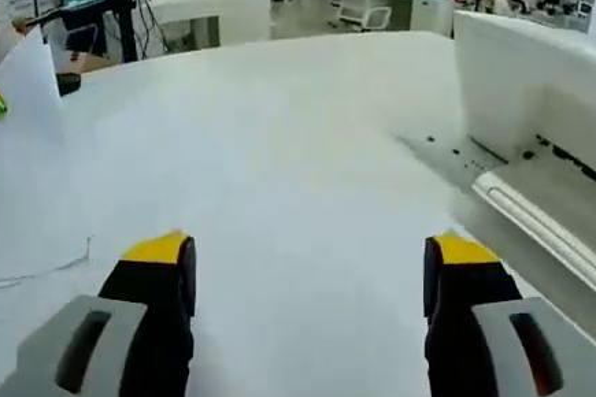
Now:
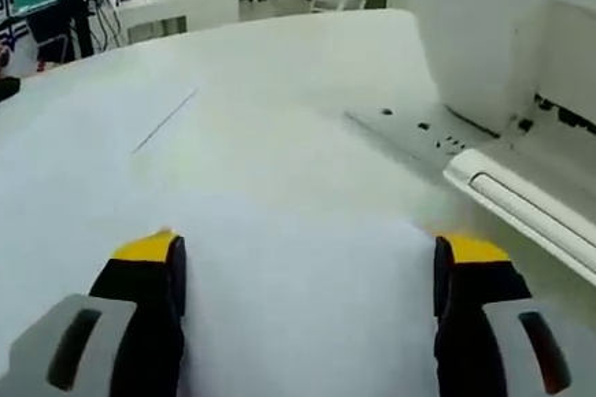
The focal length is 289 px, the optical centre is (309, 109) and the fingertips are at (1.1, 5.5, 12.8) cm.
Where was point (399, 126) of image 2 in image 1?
[439, 151]
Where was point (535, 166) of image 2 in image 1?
[532, 186]
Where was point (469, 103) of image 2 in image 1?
[488, 138]
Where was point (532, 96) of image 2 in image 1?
[534, 135]
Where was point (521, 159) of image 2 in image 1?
[523, 180]
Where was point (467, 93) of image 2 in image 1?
[488, 130]
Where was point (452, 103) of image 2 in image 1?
[476, 136]
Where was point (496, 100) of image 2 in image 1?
[508, 138]
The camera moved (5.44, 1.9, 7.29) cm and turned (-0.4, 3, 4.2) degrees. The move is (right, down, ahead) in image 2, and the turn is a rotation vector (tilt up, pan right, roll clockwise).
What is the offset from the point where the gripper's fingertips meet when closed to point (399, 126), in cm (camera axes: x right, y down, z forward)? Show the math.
Match in image 1: (439, 151)
Lens distortion: too large to triangulate
Estimated depth ≈ 21.7 cm
Right of the camera ≈ 7.0 cm
Down from the camera ≈ 1.3 cm
From the fingertips = (right, down, depth) - fingertips = (7.0, 1.3, 21.7) - (1.1, 5.5, 12.8) = (5.9, -4.2, 8.9) cm
Between the fingers? no
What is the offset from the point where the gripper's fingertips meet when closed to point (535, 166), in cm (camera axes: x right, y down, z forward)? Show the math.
Match in image 1: (532, 186)
Lens distortion: too large to triangulate
Estimated depth ≈ 13.8 cm
Right of the camera ≈ 14.1 cm
Down from the camera ≈ 3.6 cm
From the fingertips = (right, down, depth) - fingertips = (14.1, 3.6, 13.8) - (1.1, 5.5, 12.8) = (13.0, -1.9, 1.0) cm
Between the fingers? no
